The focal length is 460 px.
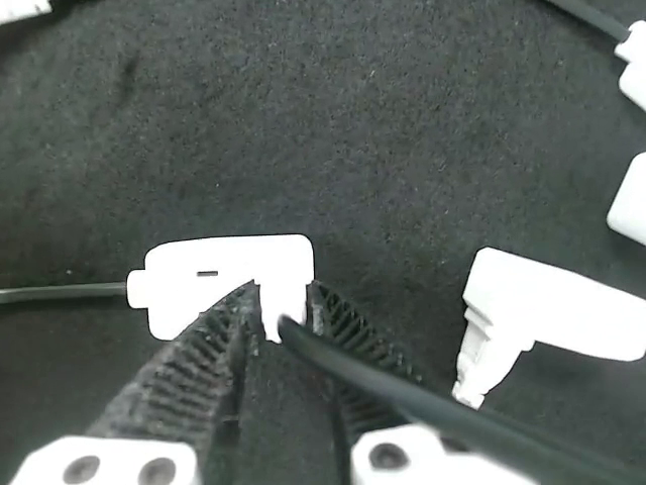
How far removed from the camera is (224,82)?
14.8 cm

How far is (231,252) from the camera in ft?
0.43

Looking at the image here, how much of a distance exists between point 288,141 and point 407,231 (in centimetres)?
5.0

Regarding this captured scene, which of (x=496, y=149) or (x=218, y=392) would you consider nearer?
(x=218, y=392)

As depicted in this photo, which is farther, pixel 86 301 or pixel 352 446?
pixel 86 301

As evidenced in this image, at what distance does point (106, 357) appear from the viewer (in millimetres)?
147

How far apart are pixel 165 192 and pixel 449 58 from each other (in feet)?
0.34

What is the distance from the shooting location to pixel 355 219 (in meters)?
0.15

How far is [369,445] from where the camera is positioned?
7.7 centimetres

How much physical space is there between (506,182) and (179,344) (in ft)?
0.39

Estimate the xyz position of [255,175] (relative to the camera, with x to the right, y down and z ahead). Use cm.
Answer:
(-2.0, -2.0, 15.0)

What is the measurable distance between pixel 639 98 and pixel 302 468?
6.69 inches

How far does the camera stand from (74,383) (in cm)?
14.6

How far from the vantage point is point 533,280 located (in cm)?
13.1

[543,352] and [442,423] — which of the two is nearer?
[442,423]

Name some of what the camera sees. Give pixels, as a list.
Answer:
- black cable [405, 388]

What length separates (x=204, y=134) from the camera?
0.15 metres

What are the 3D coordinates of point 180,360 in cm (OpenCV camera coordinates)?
(-2.9, 2.7, 9.9)
